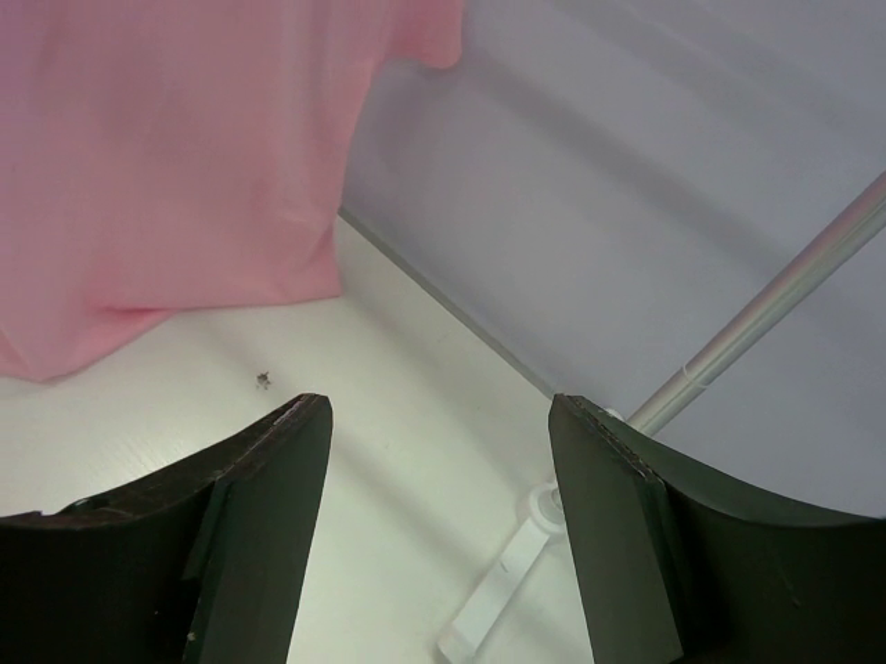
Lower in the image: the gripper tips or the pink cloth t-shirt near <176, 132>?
The gripper tips
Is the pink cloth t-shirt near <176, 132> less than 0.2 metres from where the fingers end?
Nope
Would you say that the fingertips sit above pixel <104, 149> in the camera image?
Nope
